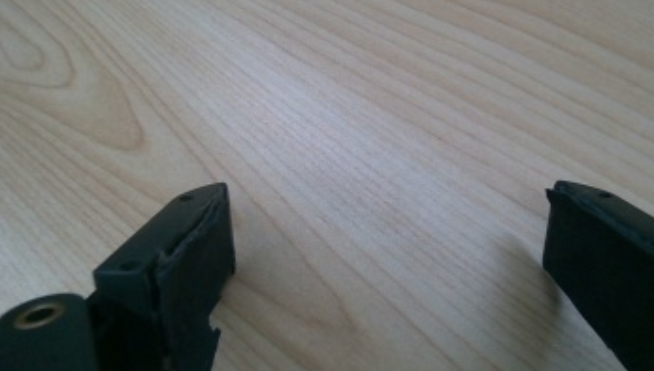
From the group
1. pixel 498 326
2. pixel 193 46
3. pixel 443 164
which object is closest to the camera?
pixel 498 326

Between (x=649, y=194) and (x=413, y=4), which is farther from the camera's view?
(x=413, y=4)

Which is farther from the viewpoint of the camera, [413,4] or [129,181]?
[413,4]

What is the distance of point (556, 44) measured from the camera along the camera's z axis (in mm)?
138

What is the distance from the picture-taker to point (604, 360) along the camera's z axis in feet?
0.30

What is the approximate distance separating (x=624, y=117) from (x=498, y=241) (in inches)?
2.51

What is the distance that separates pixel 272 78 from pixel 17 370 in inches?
4.10

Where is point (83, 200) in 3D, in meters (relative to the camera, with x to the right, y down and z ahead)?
(-0.067, 0.004, 0.118)

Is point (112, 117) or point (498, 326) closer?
point (498, 326)

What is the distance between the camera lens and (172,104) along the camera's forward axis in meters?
0.13

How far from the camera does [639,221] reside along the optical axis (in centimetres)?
6.7

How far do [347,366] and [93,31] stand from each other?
14.1 cm

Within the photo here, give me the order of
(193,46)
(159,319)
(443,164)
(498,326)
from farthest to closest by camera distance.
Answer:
(193,46) → (443,164) → (498,326) → (159,319)

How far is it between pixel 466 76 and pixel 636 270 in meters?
0.09

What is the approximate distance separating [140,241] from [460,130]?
9.4 cm

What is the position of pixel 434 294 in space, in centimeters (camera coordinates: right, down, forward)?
(2.7, 2.7, 10.2)

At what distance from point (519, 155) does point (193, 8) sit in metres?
0.12

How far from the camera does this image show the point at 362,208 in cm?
11.3

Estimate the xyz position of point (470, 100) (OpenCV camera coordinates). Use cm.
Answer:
(4.6, -2.7, 12.8)

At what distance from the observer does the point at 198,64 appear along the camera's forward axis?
0.14m

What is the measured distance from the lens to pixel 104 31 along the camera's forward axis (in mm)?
148

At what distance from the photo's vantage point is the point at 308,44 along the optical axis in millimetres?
142

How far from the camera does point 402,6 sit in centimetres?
14.9
